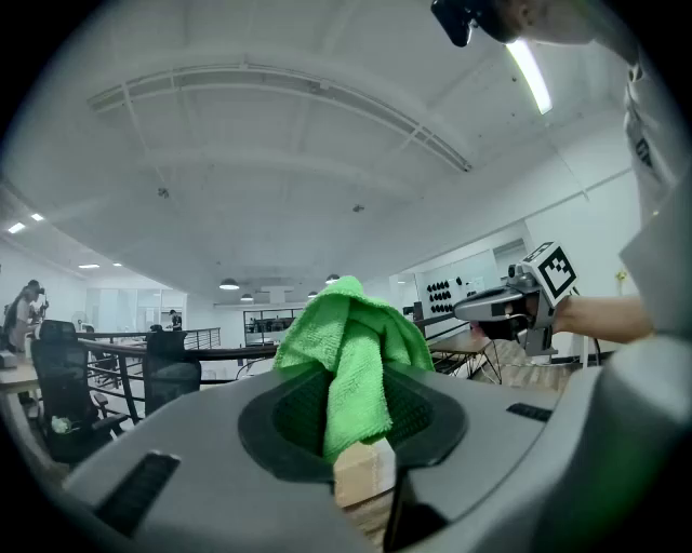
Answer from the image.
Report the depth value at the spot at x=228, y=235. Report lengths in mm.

The estimated depth of the spot at x=228, y=235 from the camera is 3611 mm.

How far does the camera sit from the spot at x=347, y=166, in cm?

The z-distance from the camera to the spot at x=347, y=166 is 253.5 cm.

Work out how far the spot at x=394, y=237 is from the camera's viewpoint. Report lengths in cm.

From where the picture was taken, the spot at x=394, y=237 is about 407.2 cm away.

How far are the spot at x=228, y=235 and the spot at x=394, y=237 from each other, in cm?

A straight line from the spot at x=228, y=235 to the spot at x=394, y=237 would be 429.5 cm long.

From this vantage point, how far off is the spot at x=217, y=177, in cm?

Seen from the camera, the spot at x=217, y=177 lies at a depth of 213.0 cm.

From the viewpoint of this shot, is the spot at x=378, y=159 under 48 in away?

No.

